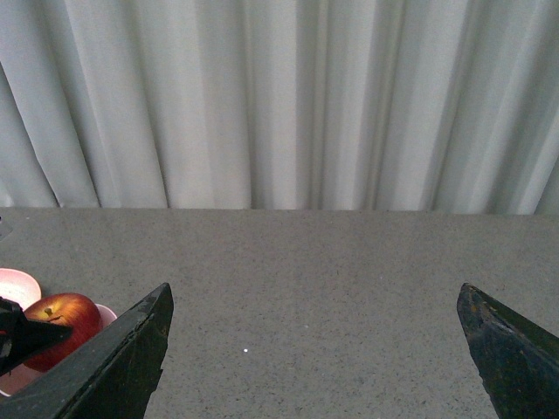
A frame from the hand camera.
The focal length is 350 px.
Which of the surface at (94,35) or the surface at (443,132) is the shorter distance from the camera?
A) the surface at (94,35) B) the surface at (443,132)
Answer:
A
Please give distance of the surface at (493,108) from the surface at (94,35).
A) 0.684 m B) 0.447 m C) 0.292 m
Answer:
A
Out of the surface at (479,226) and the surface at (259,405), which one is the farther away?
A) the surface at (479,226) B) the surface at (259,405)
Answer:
A
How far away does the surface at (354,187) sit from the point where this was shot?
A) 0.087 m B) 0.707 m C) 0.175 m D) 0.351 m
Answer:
B
